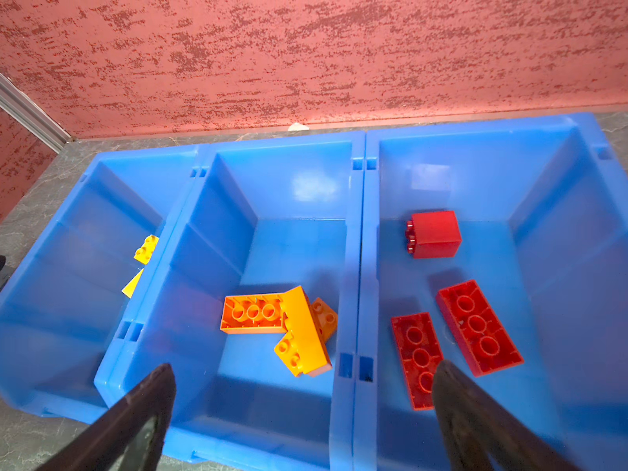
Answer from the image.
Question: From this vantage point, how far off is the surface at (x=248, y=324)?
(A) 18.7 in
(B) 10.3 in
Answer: B

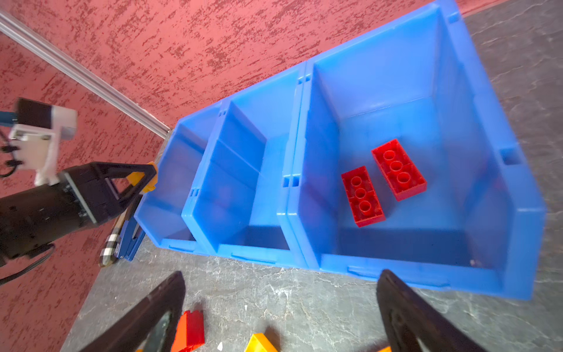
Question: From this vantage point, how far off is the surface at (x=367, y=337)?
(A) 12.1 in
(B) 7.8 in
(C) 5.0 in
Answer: B

